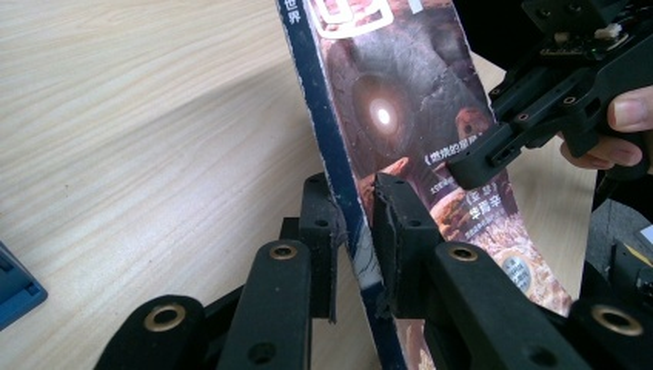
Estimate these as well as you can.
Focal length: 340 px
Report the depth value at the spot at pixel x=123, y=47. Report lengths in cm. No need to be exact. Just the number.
27
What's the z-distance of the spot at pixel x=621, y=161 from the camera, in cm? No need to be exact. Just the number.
20
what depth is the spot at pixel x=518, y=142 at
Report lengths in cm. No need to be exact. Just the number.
19
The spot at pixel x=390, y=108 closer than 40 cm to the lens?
yes
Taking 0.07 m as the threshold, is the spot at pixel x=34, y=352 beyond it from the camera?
yes
